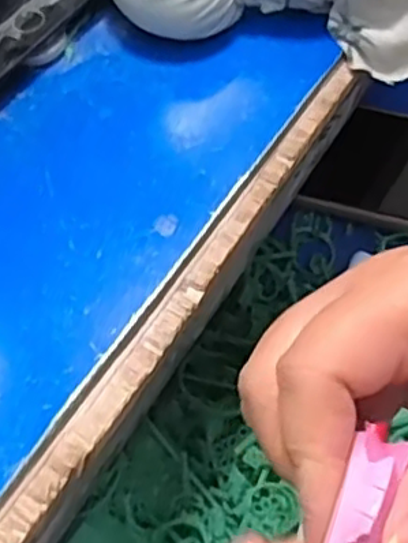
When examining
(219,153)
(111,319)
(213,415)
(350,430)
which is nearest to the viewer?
(350,430)

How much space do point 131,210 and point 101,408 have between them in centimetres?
6.6

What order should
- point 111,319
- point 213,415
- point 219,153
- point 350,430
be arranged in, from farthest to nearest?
point 213,415 → point 219,153 → point 111,319 → point 350,430

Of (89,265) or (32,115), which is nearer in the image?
(89,265)

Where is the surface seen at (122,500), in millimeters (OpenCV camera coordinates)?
(-33, 90, 329)

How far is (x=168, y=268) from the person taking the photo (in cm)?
25.3

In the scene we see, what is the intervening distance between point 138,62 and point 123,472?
167 millimetres

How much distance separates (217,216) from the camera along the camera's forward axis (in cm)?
26.0

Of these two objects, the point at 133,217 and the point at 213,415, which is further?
the point at 213,415

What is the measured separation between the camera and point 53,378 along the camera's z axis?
0.24 metres

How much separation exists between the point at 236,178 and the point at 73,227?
58mm

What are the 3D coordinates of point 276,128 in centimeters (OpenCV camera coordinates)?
(2.6, -5.2, 27.4)

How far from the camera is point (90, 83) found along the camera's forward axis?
0.29 meters

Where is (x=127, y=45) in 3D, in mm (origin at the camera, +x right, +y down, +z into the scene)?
(-31, -90, 296)

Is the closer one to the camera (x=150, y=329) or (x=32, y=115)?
(x=150, y=329)

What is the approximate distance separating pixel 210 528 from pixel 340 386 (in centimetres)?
16.6

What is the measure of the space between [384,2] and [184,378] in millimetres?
179

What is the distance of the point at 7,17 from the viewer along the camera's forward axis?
28.6cm

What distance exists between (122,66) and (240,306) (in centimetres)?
12.9

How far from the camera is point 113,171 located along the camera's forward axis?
26.9 cm

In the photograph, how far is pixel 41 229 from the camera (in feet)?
0.85

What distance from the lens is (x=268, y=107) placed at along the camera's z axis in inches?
10.99

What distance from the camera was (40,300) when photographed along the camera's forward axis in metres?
0.25
